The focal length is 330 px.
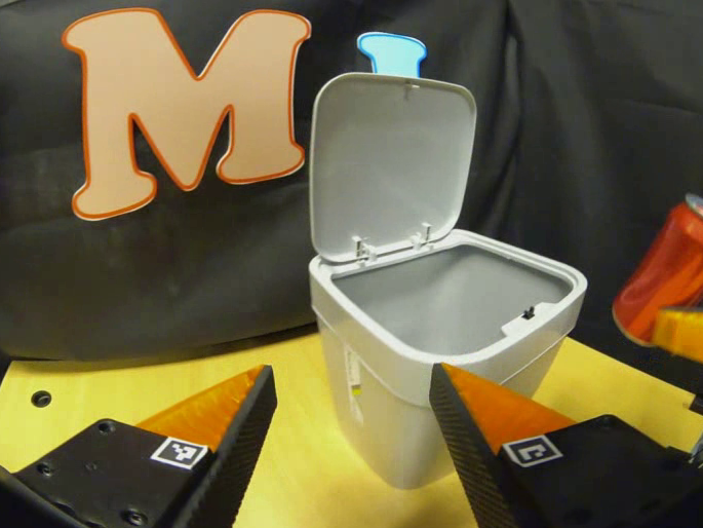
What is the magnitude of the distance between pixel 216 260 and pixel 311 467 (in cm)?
34.7

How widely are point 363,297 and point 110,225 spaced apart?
1.091 ft

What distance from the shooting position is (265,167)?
16.84 inches

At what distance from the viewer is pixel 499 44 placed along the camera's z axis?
550 mm

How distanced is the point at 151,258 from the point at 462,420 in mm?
428

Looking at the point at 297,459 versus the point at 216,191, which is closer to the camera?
the point at 297,459

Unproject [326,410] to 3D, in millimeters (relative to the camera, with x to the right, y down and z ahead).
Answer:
(-37, 255, 456)

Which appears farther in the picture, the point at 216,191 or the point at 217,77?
the point at 216,191

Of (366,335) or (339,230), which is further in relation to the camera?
(339,230)

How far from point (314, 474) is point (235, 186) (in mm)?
439

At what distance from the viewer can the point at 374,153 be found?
278mm

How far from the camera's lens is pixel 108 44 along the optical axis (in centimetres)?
21.6

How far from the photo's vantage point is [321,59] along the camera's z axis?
1.314ft

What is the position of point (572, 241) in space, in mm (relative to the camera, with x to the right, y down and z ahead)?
(504, -43, 629)

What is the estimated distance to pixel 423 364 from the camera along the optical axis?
175mm

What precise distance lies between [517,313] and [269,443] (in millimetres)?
352

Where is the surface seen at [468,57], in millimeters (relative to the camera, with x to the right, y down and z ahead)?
(257, -500, 544)

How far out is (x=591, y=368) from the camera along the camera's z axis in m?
0.455

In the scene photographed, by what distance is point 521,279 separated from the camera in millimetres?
316

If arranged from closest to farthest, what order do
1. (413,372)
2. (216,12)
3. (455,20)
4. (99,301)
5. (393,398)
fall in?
(413,372) < (393,398) < (216,12) < (99,301) < (455,20)

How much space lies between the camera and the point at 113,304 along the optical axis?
0.377 metres

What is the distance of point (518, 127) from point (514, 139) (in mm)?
39

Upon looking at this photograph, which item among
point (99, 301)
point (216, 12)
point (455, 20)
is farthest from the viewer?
point (455, 20)
